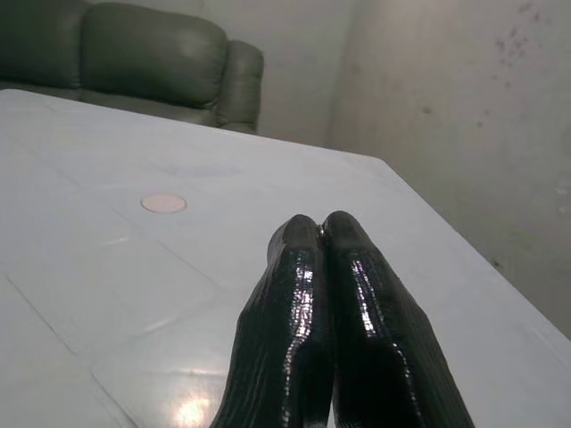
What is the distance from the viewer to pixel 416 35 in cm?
95.4

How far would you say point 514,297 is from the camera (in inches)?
14.76

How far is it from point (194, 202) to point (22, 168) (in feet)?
0.673

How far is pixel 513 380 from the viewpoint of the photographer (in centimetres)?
26.6

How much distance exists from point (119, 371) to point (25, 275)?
12.1 centimetres

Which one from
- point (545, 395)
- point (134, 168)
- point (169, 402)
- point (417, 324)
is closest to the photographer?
point (417, 324)

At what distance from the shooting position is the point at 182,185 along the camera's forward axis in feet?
1.538

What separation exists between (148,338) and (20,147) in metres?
0.390

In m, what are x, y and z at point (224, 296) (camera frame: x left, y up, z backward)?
(0.049, -0.070, -0.290)

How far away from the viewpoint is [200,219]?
39.7 cm

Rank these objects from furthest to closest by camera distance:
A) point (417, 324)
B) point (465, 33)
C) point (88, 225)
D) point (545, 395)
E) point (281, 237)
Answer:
1. point (465, 33)
2. point (88, 225)
3. point (545, 395)
4. point (281, 237)
5. point (417, 324)

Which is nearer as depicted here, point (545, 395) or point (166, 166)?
point (545, 395)

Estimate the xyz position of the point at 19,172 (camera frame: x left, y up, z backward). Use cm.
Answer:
(30.4, 4.1, -41.3)

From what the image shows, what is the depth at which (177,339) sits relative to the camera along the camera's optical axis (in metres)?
0.240

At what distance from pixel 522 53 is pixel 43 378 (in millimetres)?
775

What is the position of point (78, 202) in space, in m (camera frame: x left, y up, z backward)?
(0.216, 0.006, -0.378)

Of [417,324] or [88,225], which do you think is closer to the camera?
[417,324]

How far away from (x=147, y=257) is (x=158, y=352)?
110mm

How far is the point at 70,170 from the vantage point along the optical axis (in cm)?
44.4

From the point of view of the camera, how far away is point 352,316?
0.064 meters

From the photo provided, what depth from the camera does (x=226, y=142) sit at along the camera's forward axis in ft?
2.589

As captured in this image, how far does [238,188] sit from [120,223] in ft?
0.574
